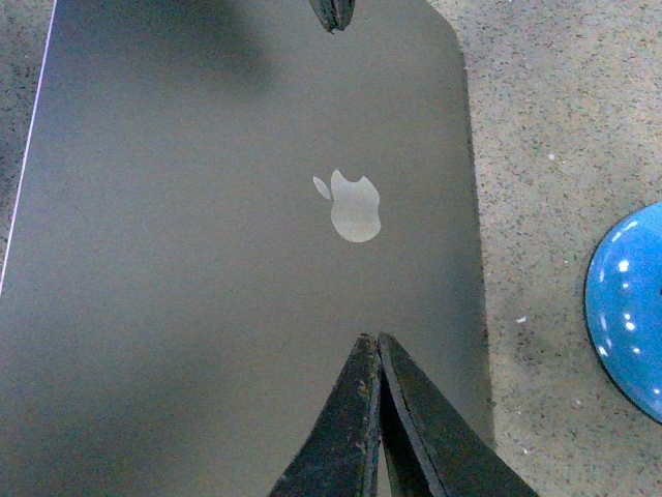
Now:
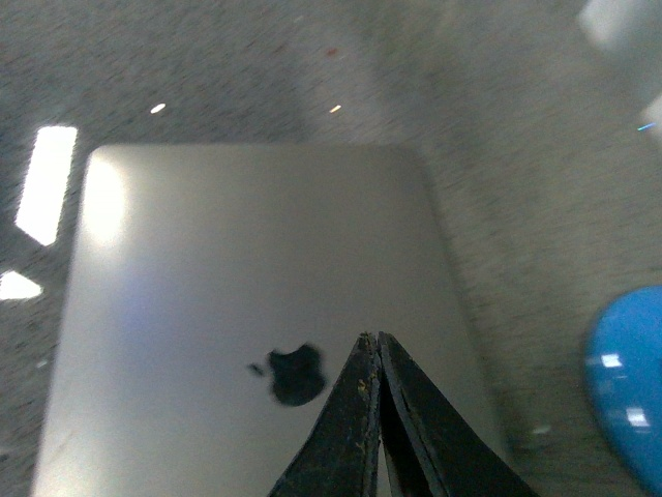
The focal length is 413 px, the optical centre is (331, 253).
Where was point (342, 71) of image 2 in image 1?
out of view
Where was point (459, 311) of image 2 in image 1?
[467, 205]
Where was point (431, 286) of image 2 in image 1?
[443, 179]
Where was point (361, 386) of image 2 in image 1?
on the gripper
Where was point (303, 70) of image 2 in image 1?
out of view
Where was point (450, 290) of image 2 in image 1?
[461, 184]
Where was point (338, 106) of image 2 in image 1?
out of view
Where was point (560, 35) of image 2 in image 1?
out of view
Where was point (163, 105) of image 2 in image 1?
out of view
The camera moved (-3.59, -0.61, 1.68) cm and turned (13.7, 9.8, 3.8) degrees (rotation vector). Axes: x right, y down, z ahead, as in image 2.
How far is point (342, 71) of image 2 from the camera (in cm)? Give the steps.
In image 1: out of view, so can't triangulate
Depth by eye ≈ 32.0 cm
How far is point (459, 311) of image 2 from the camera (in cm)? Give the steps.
In image 1: (467, 205)
Lens distortion: small
Corrected for the turn = (467, 205) rotated by (-13.7, -9.8, -3.8) degrees = (392, 298)
Shift in x = 392 - 459 = -67 px
Pixels from centre = 392 - 331 = 61 px
Depth = (focal length × move right - pixels from centre × move ahead) / shift = (413 × (-3.59) - 61 × 1.68) / (-67) = (-1482.67 - 102.48) / (-67) = -1585.15 / (-67) = 23.7 cm
